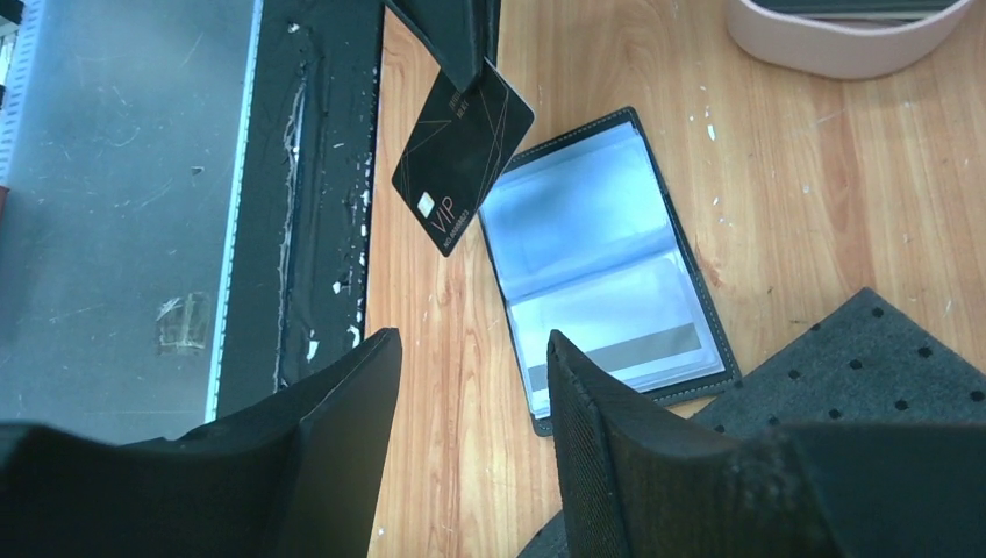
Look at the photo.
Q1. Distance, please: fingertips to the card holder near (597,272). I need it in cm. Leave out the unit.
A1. 13.1

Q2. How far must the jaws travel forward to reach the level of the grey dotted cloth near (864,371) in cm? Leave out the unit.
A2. 2.1

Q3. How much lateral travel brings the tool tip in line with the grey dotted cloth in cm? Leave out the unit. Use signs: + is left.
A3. -16.0

